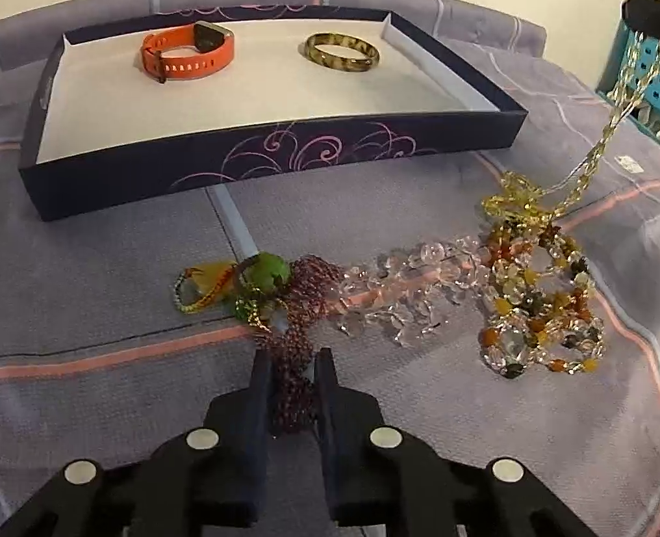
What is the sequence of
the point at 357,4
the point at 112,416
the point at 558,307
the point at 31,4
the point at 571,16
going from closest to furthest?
the point at 112,416
the point at 558,307
the point at 31,4
the point at 357,4
the point at 571,16

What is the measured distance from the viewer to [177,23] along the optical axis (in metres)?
0.255

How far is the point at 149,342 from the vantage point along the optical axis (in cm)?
12.5

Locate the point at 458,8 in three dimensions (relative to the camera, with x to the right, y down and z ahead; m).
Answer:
(0.176, -0.333, 0.421)

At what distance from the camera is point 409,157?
22.2 cm

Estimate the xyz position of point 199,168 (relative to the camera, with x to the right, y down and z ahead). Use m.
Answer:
(-0.057, -0.044, 0.167)

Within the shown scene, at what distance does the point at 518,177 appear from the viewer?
233 millimetres

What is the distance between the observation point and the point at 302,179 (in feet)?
0.630

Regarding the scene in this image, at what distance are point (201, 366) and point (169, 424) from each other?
0.075ft

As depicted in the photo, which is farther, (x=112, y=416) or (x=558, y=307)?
(x=558, y=307)

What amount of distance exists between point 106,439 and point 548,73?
55.4 centimetres

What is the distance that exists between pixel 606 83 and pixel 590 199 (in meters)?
0.771

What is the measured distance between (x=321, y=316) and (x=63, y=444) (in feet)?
0.330

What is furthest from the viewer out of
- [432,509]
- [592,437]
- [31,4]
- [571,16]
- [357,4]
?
[571,16]

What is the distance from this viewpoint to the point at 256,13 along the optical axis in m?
0.278

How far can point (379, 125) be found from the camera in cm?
19.2

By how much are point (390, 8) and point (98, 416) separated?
46.5 centimetres

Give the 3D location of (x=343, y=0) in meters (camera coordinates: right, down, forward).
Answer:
(0.022, -0.283, 0.356)

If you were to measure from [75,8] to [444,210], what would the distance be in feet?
1.146

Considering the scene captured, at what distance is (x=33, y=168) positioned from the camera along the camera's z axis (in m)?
0.124

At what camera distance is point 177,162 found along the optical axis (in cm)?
15.9

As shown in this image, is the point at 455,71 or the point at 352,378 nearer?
the point at 352,378

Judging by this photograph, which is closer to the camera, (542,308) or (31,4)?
(542,308)
